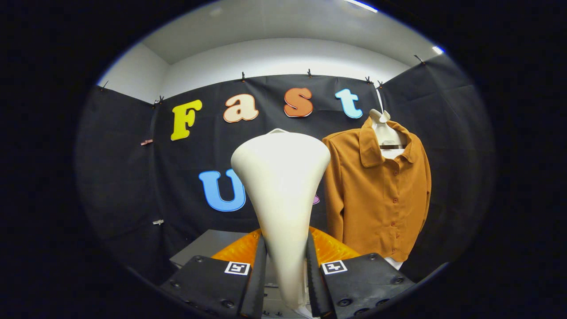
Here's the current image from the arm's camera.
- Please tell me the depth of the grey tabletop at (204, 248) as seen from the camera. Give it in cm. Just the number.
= 38
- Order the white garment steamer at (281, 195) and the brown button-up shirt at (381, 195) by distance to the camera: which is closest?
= white garment steamer
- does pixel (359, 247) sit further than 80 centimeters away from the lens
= No.
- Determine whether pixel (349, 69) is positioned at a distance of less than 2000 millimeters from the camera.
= Yes.
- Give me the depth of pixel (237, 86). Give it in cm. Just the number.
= 87
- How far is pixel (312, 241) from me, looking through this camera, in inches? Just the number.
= 4
